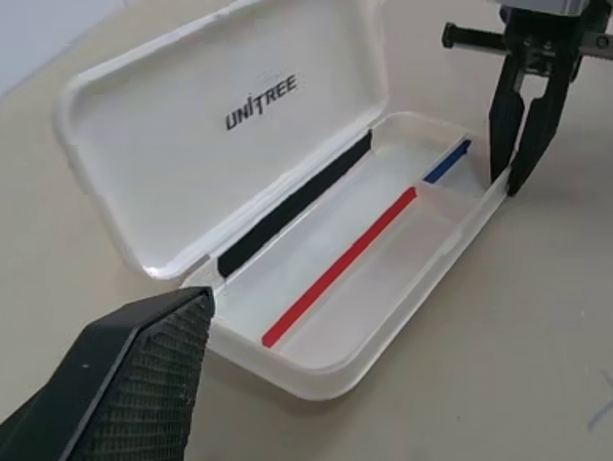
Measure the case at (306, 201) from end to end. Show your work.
Actual span ≈ 15.7 cm
Edge pixels: (176, 31), (401, 326)
Apparent span = √((401 − 176)² + (326 − 31)²) = 371 px
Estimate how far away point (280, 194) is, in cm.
33.7
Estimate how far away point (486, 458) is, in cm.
21.9
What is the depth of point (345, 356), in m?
0.269
